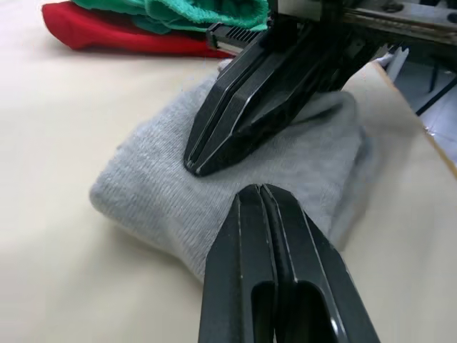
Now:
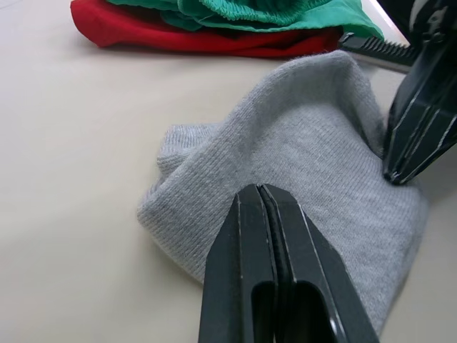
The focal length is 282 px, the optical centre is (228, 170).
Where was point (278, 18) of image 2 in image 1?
[241, 22]
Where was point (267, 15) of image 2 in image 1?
[230, 19]
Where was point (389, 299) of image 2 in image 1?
hidden
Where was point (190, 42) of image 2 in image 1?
[159, 44]
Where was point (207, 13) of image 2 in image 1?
[173, 16]
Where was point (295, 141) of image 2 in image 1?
hidden
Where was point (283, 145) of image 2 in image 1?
hidden
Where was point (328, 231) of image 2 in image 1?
hidden
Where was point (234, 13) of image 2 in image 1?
[199, 16]
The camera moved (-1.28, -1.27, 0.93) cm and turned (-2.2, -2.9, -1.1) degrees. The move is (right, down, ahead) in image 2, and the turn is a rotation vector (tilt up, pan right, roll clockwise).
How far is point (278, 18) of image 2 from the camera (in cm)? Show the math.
Match in image 1: (241, 22)
Lens distortion: small
With the camera's turn undone = (241, 22) rotated by (2.2, 2.9, 1.1) degrees = (259, 8)
Parallax in x = 259 - 278 = -19 px
Pixels from centre = 259 - 228 = 31 px
Depth = (focal length × move right - pixels from centre × move ahead) / parallax = (282 × (-1.28) - 31 × 0.93) / (-19) = (-360.96 - 28.83) / (-19) = -389.79 / (-19) = 20.5 cm
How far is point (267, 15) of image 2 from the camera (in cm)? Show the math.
Match in image 1: (230, 19)
Lens distortion: small
With the camera's turn undone = (230, 19) rotated by (2.2, 2.9, 1.1) degrees = (248, 5)
Parallax in x = 248 - 267 = -19 px
Pixels from centre = 248 - 228 = 20 px
Depth = (focal length × move right - pixels from centre × move ahead) / parallax = (282 × (-1.28) - 20 × 0.93) / (-19) = (-360.96 - 18.6) / (-19) = -379.56 / (-19) = 20.0 cm
